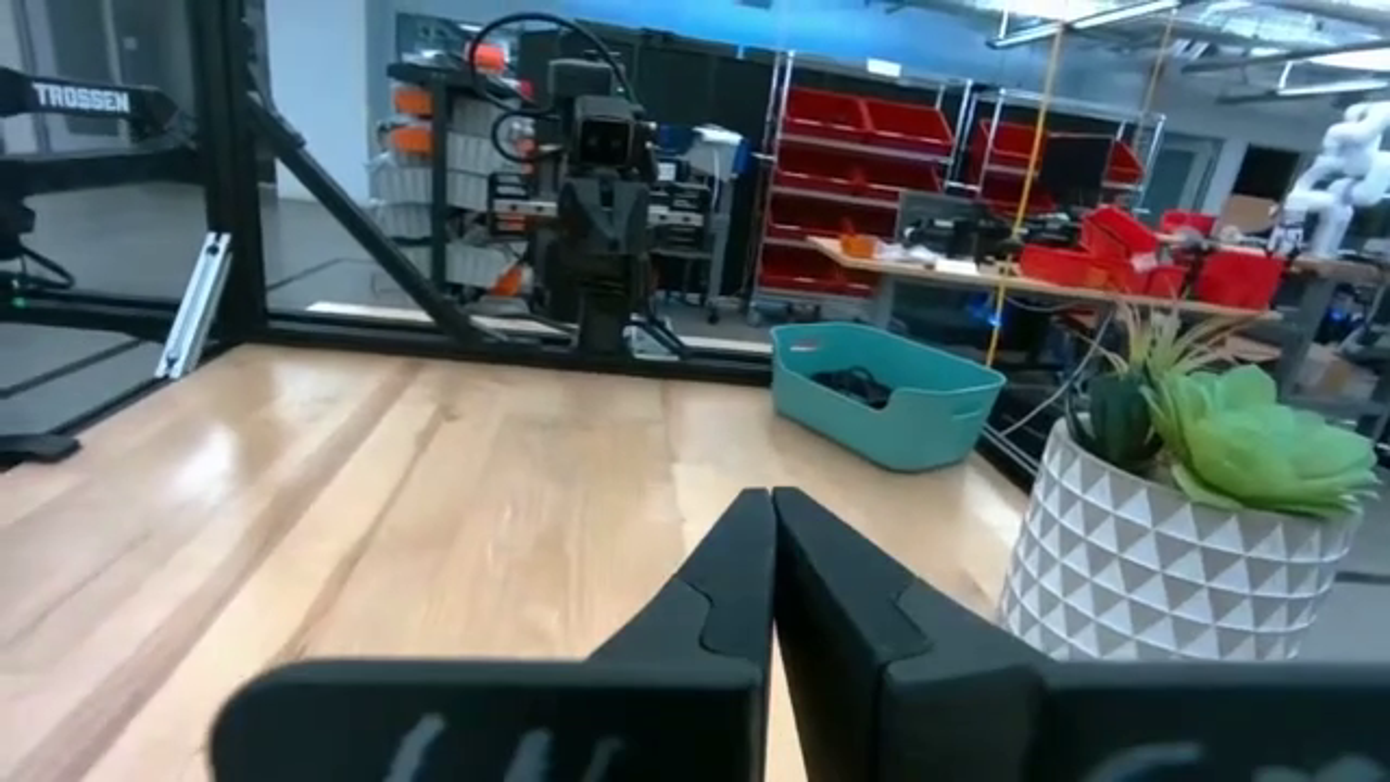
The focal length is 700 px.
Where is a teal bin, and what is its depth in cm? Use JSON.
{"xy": [915, 435], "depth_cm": 56.9}
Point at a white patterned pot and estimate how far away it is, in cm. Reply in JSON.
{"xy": [1156, 576], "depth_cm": 29.9}
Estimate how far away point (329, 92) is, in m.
4.038
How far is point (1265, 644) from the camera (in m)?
0.296
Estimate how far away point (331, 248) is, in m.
4.444
